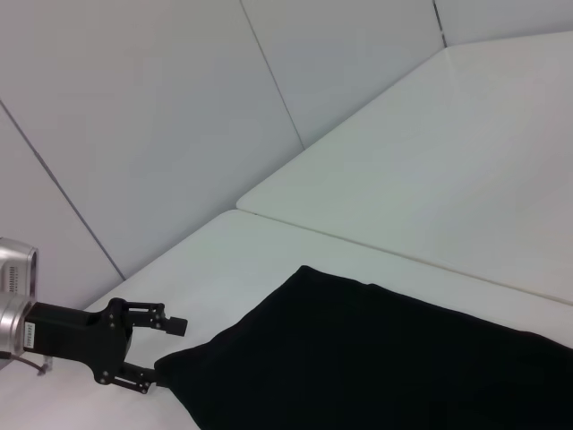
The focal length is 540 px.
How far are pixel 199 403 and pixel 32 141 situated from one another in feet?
1.414

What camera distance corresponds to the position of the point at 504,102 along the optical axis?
0.791 metres

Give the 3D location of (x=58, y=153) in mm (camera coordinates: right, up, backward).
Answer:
(-318, 86, -747)

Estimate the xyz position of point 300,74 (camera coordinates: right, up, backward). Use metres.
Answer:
(0.015, 0.246, -0.941)

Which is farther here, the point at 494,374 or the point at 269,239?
the point at 269,239

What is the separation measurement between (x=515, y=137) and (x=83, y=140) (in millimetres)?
577

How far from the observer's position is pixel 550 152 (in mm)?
631

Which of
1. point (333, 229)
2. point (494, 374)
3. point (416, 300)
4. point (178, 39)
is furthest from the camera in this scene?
point (178, 39)

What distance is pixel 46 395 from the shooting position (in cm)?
64.7

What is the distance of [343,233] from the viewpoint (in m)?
0.670

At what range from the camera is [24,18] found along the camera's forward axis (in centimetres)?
69.2

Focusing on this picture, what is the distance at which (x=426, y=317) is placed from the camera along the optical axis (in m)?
0.485

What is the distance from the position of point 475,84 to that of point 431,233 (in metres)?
0.404

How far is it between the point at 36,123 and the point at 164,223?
0.759 feet

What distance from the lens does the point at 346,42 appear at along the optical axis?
0.981m

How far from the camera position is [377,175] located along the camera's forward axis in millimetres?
766

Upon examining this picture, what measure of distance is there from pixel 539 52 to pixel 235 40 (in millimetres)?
492

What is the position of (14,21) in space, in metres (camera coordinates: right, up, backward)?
(-0.348, 0.245, -0.687)

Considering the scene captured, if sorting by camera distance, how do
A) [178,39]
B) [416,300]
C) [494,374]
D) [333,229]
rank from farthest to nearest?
1. [178,39]
2. [333,229]
3. [416,300]
4. [494,374]

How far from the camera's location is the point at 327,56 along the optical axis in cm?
96.4

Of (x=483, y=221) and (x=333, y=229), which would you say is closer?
(x=483, y=221)

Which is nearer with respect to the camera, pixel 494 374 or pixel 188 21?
pixel 494 374

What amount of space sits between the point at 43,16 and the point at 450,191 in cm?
55.9
